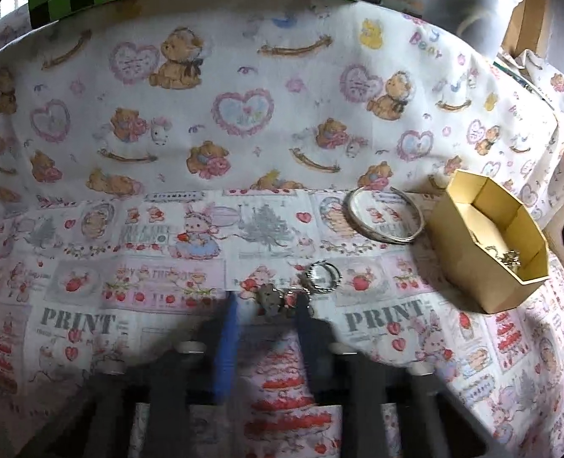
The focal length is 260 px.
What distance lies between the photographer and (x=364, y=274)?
0.153 meters

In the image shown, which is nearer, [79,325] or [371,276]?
[79,325]

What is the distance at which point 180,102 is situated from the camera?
0.419ft

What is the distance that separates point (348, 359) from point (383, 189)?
0.561 feet

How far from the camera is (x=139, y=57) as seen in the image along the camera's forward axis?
9.9 cm

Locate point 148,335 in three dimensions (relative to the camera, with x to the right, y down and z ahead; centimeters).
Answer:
(-6.4, 5.2, 10.6)

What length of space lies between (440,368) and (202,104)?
20.6cm

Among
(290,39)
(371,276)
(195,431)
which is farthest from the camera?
(371,276)

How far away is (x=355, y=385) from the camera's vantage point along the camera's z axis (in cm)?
6.1

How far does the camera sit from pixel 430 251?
17.4 cm

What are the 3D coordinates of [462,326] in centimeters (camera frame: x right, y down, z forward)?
(12.0, 6.3, 13.1)

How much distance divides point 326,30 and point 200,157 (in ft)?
0.366

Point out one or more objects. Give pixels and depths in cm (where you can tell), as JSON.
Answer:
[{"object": "thin silver bangle", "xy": [383, 214]}, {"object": "octagonal cardboard box", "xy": [474, 283], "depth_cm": 14.1}, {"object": "small grey bear-shaped charm", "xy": [269, 296], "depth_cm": 13.4}, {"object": "printed cotton cloth", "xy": [95, 322], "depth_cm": 10.3}]

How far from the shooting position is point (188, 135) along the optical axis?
146 millimetres

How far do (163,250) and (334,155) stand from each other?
0.131m

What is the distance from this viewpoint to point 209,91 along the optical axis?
12.7cm

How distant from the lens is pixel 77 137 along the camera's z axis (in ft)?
0.399

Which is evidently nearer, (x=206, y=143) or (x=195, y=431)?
(x=195, y=431)
